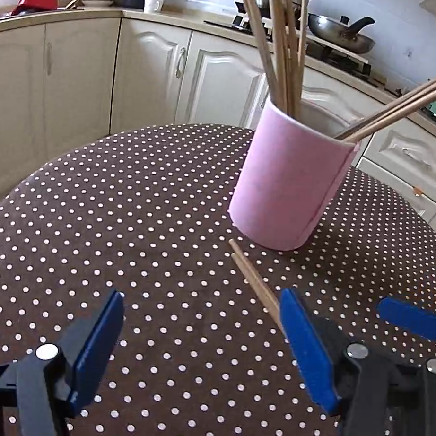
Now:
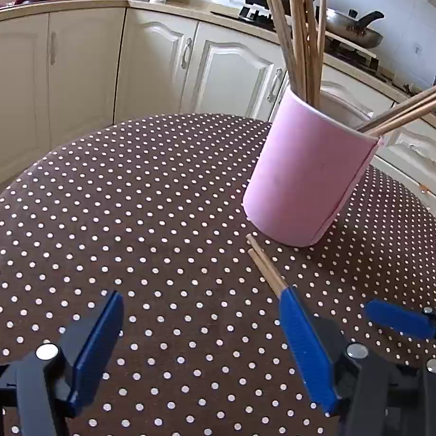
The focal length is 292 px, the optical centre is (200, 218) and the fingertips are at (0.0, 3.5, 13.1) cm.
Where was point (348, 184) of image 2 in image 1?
[327, 190]
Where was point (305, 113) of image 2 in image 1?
[283, 122]
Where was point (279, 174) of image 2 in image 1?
[261, 181]
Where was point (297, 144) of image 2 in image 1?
[276, 152]
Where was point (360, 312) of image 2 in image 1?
[344, 312]
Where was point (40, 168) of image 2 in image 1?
[37, 178]
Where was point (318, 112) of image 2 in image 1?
[294, 121]
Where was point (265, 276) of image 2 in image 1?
[247, 279]
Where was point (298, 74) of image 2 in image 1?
[278, 84]
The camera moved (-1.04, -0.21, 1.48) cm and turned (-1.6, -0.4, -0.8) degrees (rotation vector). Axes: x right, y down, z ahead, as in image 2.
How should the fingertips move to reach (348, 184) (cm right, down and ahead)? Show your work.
In image 1: (327, 190)
Lens distortion: too large to triangulate
Depth ~ 21.8 cm
Right of the camera ~ 12.2 cm
Down from the camera ~ -2.8 cm
Offset = (right, down, depth) - fingertips = (12.2, -2.8, 21.8) - (0.0, 3.5, 13.1) = (12.2, -6.3, 8.7) cm
Would closing now pinch that exact spot? no
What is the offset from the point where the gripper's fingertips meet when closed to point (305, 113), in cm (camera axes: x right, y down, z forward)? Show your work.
In image 1: (283, 122)
Lens distortion: too large to triangulate
Depth ~ 19.6 cm
Right of the camera ~ 7.8 cm
Down from the camera ~ -7.8 cm
Offset = (right, down, depth) - fingertips = (7.8, -7.8, 19.6) - (0.0, 3.5, 13.1) = (7.8, -11.3, 6.5) cm
Would closing now pinch that exact spot? no
